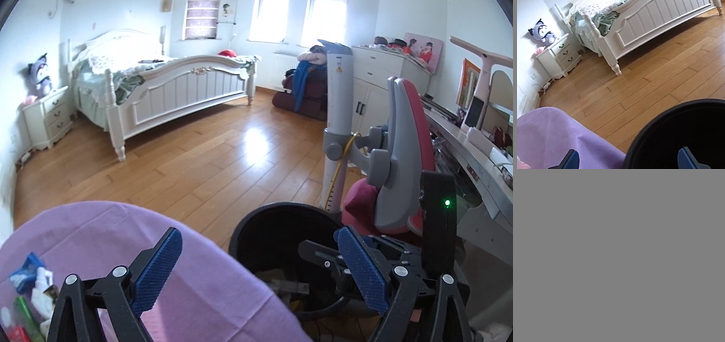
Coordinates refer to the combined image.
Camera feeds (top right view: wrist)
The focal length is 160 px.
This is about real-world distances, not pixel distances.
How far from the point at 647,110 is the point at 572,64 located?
2.06 meters

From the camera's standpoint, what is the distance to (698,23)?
1.92 m

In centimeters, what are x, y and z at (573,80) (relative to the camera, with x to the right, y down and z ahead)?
(-68.5, -6.9, 222.7)

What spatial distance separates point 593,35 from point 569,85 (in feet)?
3.27

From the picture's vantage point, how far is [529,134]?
0.30 m

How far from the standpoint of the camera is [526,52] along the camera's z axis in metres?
2.40

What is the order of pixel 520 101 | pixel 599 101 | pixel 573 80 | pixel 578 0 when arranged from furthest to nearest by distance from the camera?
pixel 578 0, pixel 573 80, pixel 520 101, pixel 599 101

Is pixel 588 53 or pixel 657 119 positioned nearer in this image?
pixel 657 119

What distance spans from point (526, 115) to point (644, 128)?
0.33m

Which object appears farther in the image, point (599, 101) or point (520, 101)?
point (520, 101)

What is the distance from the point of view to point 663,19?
1.65m

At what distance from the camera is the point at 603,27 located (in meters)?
1.43

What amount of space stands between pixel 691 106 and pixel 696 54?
117.8cm

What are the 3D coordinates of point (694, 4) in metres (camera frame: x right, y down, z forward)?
(0.923, -1.082, 1.722)

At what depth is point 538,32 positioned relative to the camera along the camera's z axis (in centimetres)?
246.6

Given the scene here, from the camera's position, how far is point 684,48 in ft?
4.86

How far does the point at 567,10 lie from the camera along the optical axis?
3.01 metres
